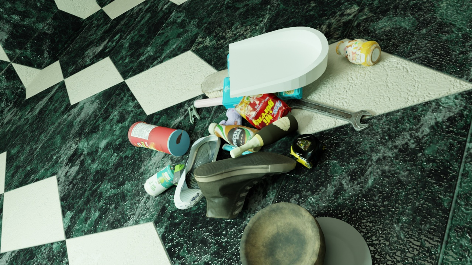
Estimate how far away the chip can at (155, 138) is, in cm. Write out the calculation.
Edges: (128, 131), (189, 145)
Real size across the line of sight ≈ 20.0 cm
Size in the image = √((189 − 128)² + (145 − 131)²) = 63 px
Focal length ≈ 340 px
Depth = focal length × real size / size in the image = 340 × 20.0 / 63 = 107.9 cm
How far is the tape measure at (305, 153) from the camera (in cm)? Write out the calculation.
Edges: (293, 140), (320, 157)
Real size across the line of sight ≈ 7.3 cm
Size in the image = √((320 − 293)² + (157 − 140)²) = 32 px
Depth = focal length × real size / size in the image = 340 × 7.3 / 32 = 77.6 cm
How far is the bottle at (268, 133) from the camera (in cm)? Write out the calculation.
Edges: (230, 155), (296, 120)
Real size across the line of sight ≈ 18.0 cm
Size in the image = √((296 − 230)² + (155 − 120)²) = 75 px
Depth = focal length × real size / size in the image = 340 × 18.0 / 75 = 81.6 cm
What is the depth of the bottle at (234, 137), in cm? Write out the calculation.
Edges: (208, 126), (260, 148)
Real size across the line of sight ≈ 15.2 cm
Size in the image = √((260 − 208)² + (148 − 126)²) = 56 px
Depth = focal length × real size / size in the image = 340 × 15.2 / 56 = 92.3 cm
